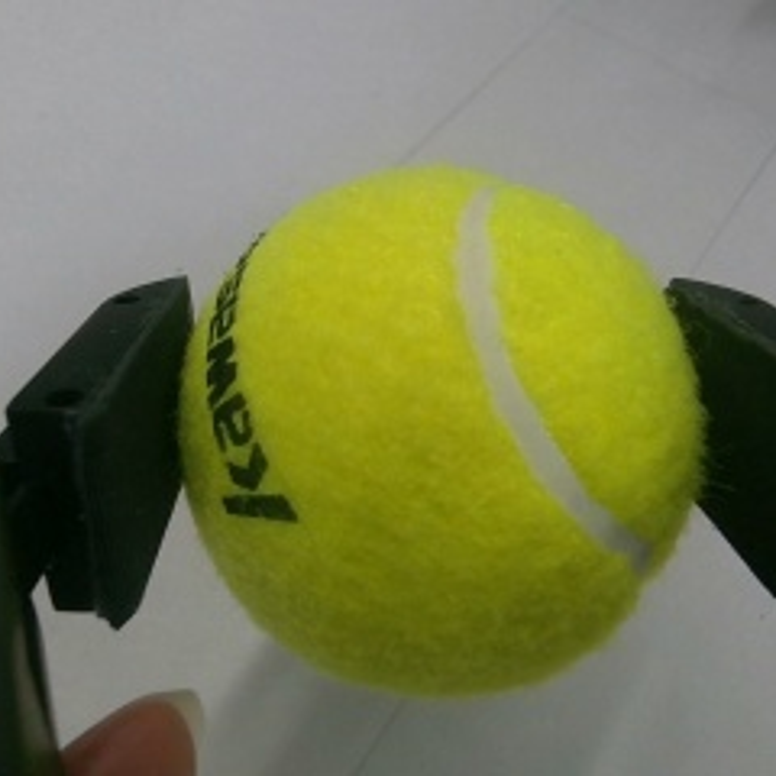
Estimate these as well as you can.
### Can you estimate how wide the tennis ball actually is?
About 6.4 cm, judging by the image.

